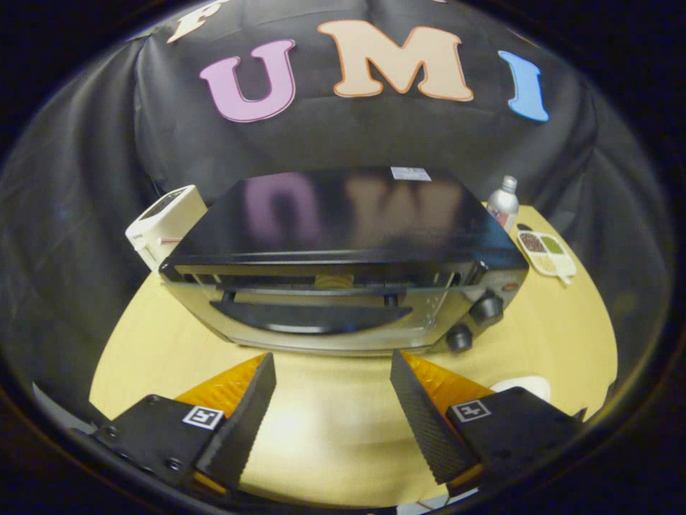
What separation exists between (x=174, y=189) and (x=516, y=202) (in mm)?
1037

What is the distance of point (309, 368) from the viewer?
275mm

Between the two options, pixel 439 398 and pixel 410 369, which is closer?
pixel 439 398

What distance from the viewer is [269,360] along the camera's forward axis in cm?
13.0

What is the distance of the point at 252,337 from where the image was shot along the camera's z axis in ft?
0.82

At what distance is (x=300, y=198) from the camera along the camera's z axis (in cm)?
24.9

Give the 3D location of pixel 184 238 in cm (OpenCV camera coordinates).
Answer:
(-16.9, -2.5, 20.9)

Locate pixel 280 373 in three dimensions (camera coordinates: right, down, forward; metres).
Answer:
(-0.082, 0.176, 0.269)

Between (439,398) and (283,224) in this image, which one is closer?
(439,398)

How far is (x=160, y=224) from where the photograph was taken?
36.6 cm

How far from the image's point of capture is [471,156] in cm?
54.3

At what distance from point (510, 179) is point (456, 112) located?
30.7 centimetres

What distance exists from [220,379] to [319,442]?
0.664 ft

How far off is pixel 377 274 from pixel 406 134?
1.822ft

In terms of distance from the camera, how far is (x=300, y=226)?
0.20 meters

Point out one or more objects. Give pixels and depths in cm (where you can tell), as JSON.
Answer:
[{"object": "long dark handle", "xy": [310, 315]}, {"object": "silver bottle", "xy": [503, 202], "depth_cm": 34.3}, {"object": "white appliance", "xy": [166, 222], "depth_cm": 38.3}, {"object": "small white label", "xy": [411, 174], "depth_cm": 29.2}, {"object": "divided tray", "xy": [546, 252]}, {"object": "pale wooden table", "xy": [557, 322]}]

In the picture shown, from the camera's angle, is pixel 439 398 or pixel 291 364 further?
pixel 291 364

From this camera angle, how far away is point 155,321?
327 mm
